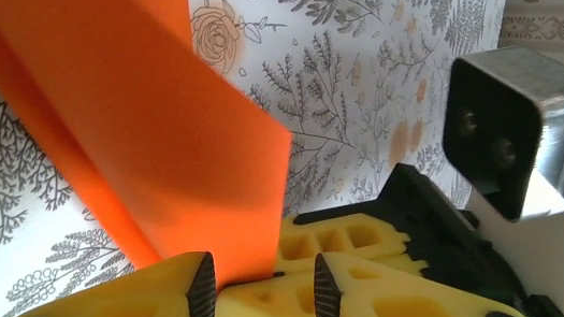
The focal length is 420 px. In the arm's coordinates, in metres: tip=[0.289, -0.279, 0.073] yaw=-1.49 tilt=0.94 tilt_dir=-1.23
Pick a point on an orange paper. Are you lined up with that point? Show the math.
Orange paper: at (44, 3)
Where the gripper would land, going straight down: (155, 222)
Error right in the image ≈ -0.018 m
Error up in the image ≈ 0.059 m
Image right, in the arm's axes = (cos(yaw), sin(yaw)) = (cos(-1.49), sin(-1.49)) = (0.081, -0.997)
Image up, in the arm's axes = (-sin(yaw), cos(yaw)) = (0.997, 0.081)
Move = error right * image right + error up * image up = -0.018 * (0.081, -0.997) + 0.059 * (0.997, 0.081) = (0.057, 0.023) m
Target = tip + move = (0.289, -0.279) + (0.057, 0.023) = (0.346, -0.256) m
Distance to move = sqrt(0.057^2 + 0.023^2) = 0.061 m
Lined up (within 0.02 m)? 0.061 >= 0.02, so no
